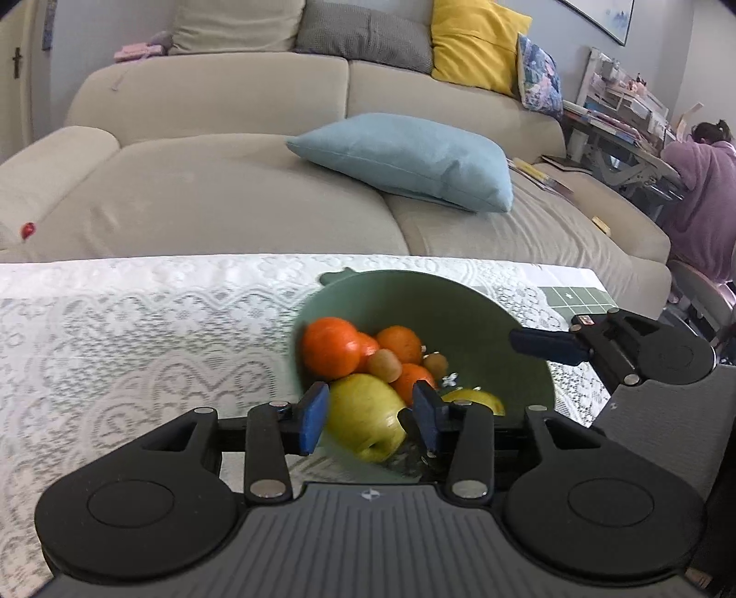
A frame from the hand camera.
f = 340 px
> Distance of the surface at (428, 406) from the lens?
115 mm
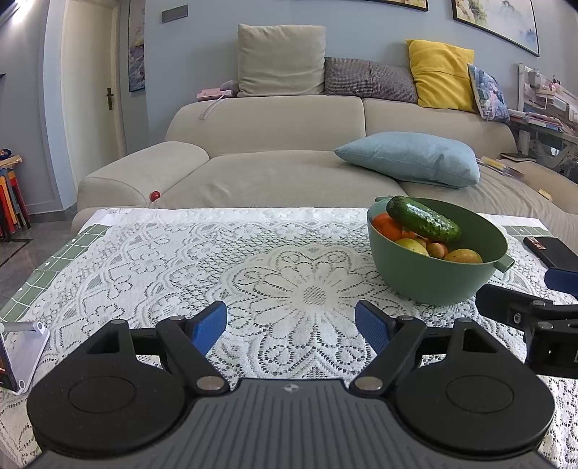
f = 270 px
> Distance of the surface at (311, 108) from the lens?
1172 mm
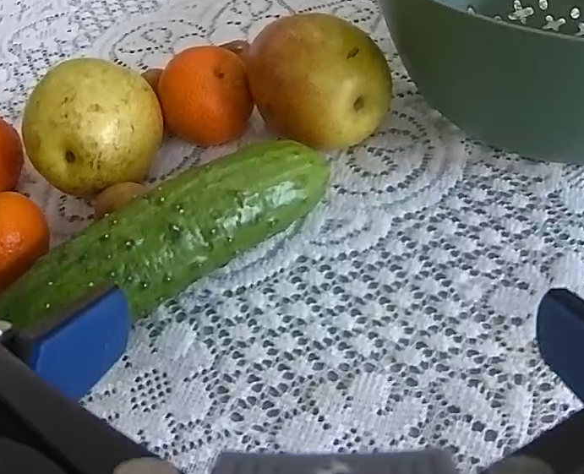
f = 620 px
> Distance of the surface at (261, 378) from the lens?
220 mm
